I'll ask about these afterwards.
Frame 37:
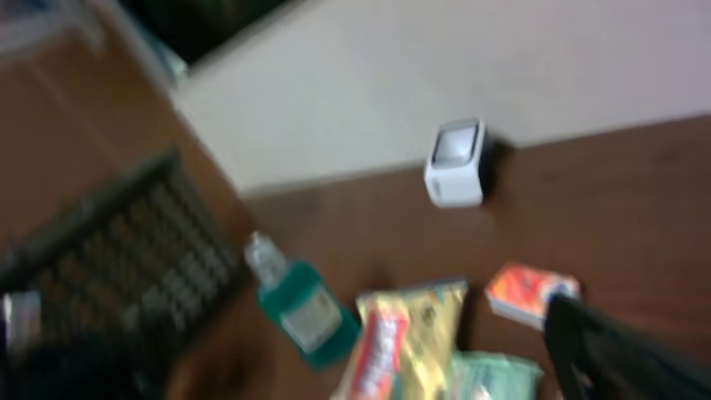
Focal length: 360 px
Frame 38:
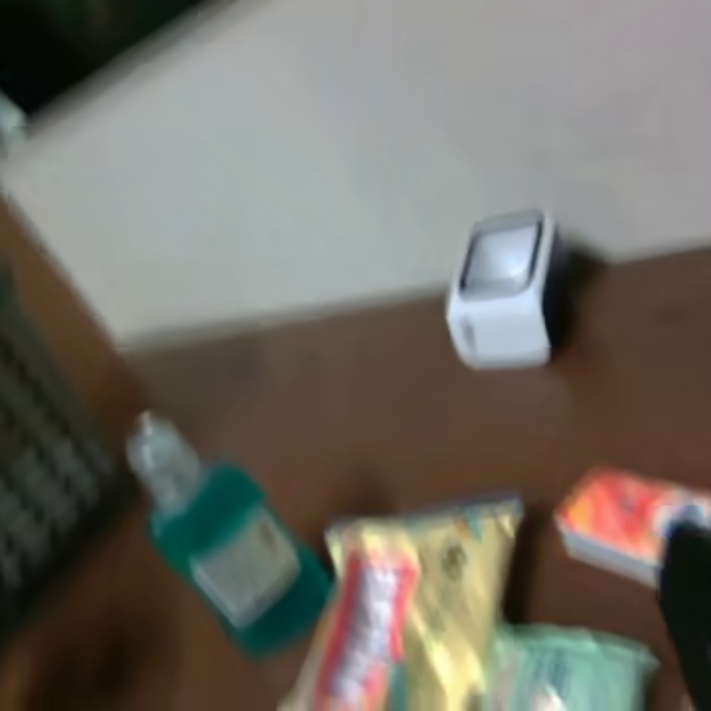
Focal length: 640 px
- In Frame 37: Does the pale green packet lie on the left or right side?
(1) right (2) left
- (1)
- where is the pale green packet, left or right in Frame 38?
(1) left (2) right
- (2)
